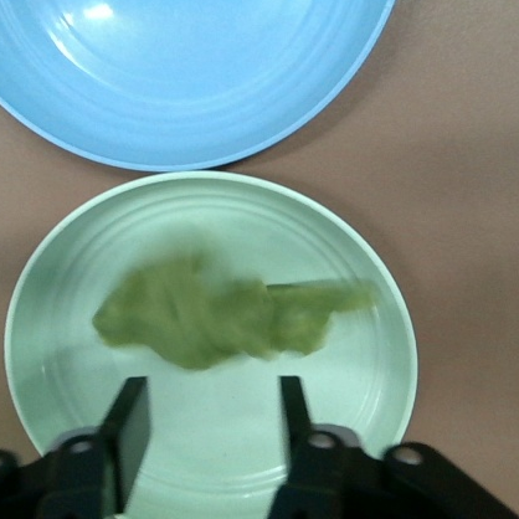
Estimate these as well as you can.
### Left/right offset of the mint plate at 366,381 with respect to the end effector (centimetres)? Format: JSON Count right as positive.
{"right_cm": 7.0}

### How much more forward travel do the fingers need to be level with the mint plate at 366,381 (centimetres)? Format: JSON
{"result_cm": 6.6}

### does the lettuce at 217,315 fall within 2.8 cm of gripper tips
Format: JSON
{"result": false}

